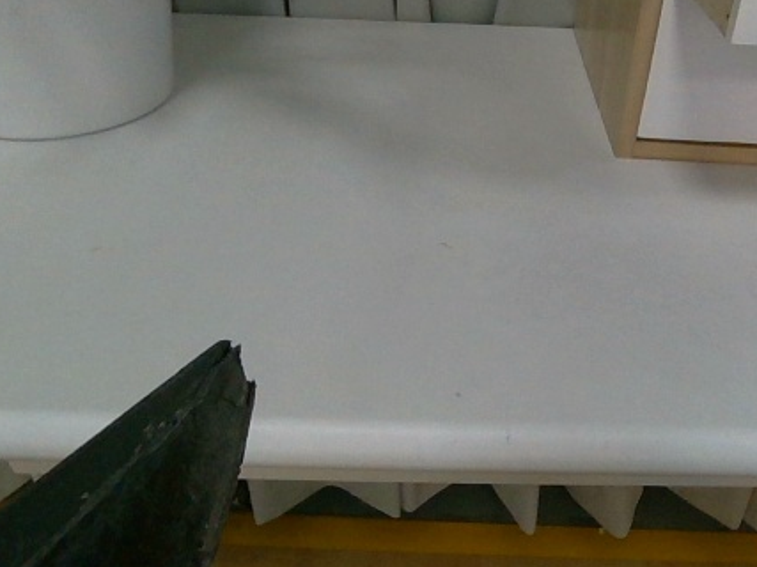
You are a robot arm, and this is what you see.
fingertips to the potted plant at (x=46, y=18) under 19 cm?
no
